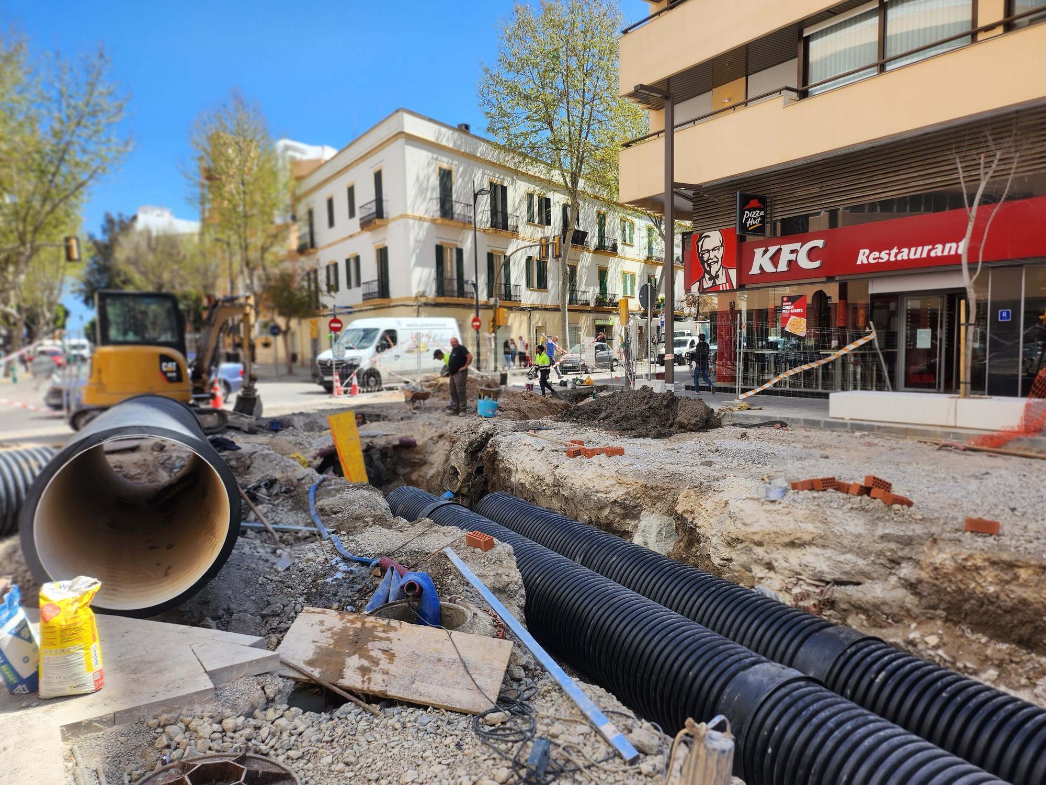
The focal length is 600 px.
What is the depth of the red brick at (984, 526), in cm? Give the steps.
Opposite edges: (964, 523), (999, 528)
Actual size ~ 26.6 cm
Size in the image = sqrt((999 - 964)**2 + (528 - 523)**2) = 35 px
Distance = focal length * actual size / size in the image = 600 * 26.6 / 35 = 456.0 cm
